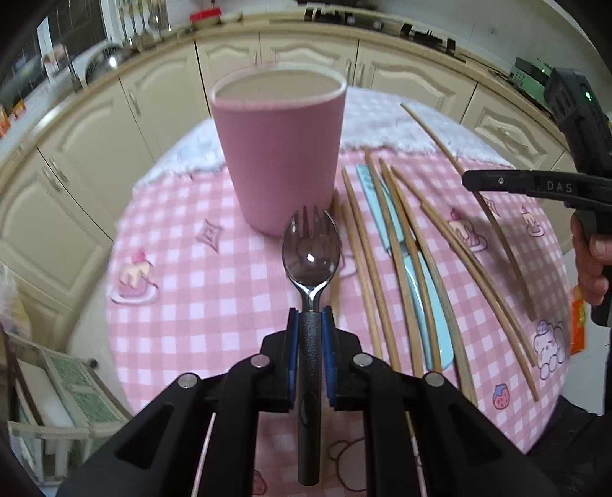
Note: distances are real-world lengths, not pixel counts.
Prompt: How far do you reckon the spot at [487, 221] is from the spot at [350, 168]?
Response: About 16.6 cm, straight-line.

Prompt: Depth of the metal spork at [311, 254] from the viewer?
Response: 13.4 cm or so.

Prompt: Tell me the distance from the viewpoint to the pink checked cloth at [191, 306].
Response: It's about 15.3 cm away.

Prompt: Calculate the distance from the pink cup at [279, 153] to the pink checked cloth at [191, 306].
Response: About 12.0 cm.

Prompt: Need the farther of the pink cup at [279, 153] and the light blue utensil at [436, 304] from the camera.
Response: The more distant is the light blue utensil.

